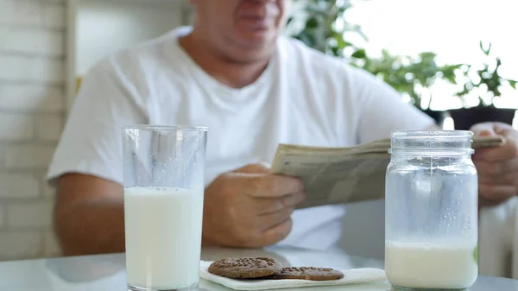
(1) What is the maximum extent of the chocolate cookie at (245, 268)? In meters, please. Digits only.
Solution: 0.07
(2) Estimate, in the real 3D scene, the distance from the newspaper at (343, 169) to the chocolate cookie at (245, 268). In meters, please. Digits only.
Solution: 0.30
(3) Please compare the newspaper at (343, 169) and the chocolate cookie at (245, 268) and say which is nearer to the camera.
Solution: chocolate cookie
